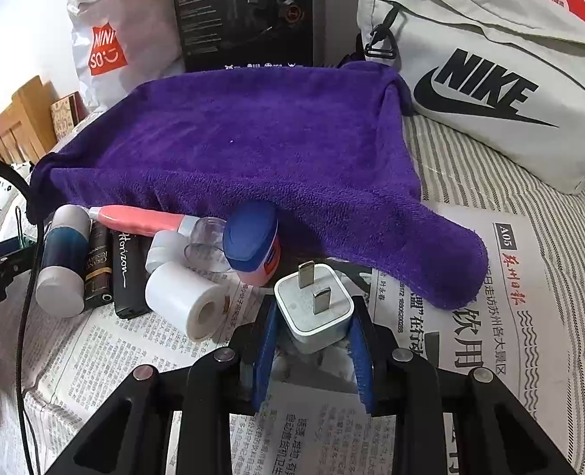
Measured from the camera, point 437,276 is 111 mm away.
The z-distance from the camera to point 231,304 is 132 mm.
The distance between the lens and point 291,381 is 105 mm.
